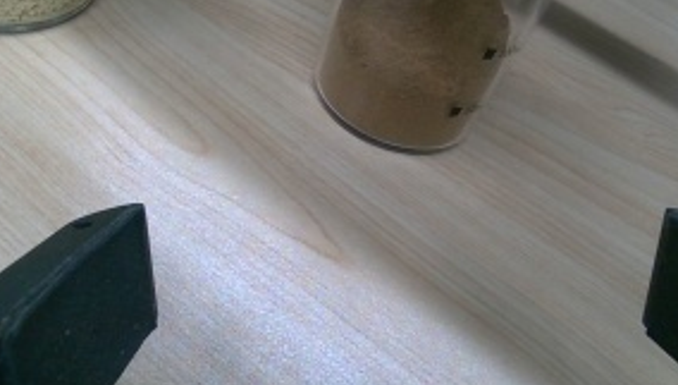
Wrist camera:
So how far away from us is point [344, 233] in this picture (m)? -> 0.14 metres.
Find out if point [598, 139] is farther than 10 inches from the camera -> No.
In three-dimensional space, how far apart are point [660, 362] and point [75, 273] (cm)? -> 15 centimetres.
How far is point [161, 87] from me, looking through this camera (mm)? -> 157 millimetres.
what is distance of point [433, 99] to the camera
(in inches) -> 6 inches.
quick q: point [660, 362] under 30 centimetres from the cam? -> Yes.
